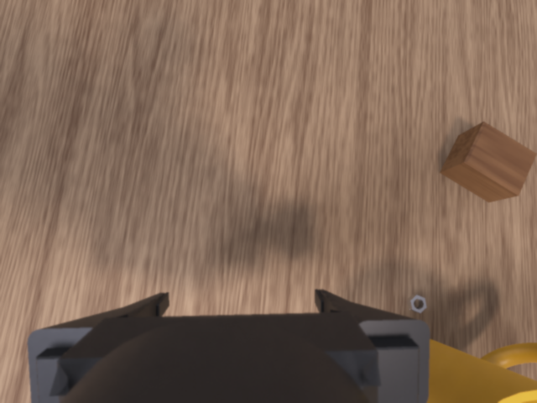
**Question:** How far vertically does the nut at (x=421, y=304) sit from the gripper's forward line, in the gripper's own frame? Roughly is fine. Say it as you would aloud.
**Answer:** Two centimetres down.

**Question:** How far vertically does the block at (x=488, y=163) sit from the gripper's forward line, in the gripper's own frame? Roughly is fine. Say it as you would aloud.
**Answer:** Seven centimetres up.

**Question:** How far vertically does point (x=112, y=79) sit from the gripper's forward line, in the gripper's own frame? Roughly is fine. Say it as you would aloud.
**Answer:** Twelve centimetres up.

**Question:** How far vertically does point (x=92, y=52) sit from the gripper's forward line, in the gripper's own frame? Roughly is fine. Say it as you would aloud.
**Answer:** Fourteen centimetres up.

